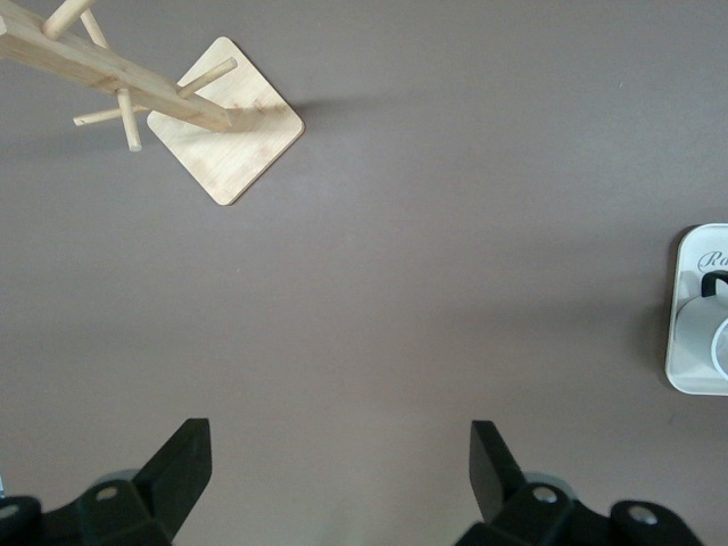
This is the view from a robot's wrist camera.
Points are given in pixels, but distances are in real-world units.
The point at (510, 232) and the point at (697, 410) are 34.6 cm apart.
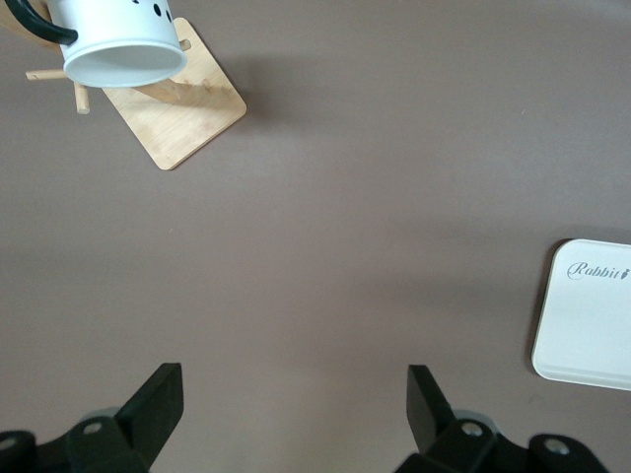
The point at (606, 206) and the point at (134, 156) are 70.2 cm apart.
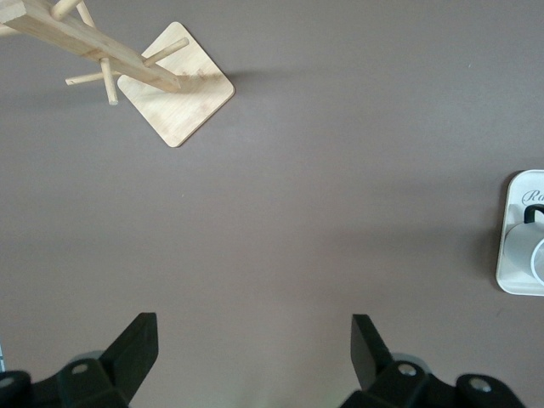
The point at (172, 25) and the point at (501, 234) are 67.9 cm apart.
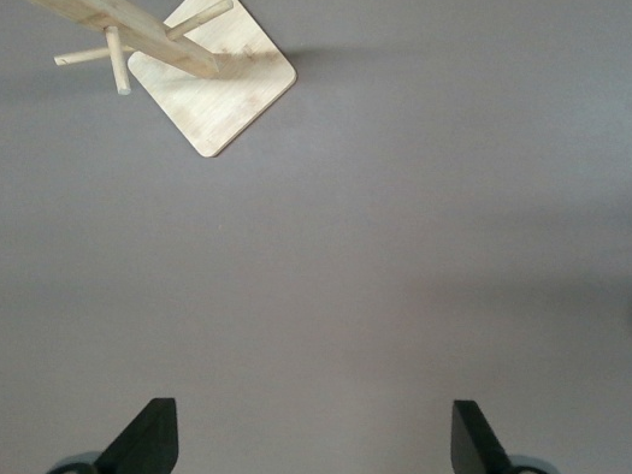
The point at (630, 330) and the point at (537, 215) are 18.9 cm apart.
